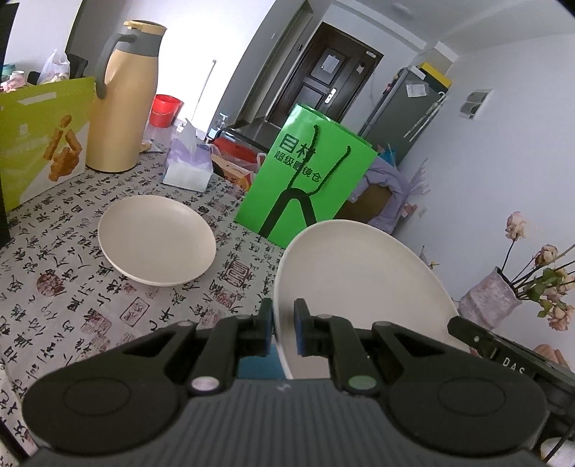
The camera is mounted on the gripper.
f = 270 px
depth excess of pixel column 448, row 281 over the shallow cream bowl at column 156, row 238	85 cm
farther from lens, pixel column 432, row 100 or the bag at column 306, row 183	pixel column 432, row 100
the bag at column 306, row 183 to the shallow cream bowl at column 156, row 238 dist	30 cm
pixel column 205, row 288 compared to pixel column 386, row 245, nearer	pixel column 386, row 245
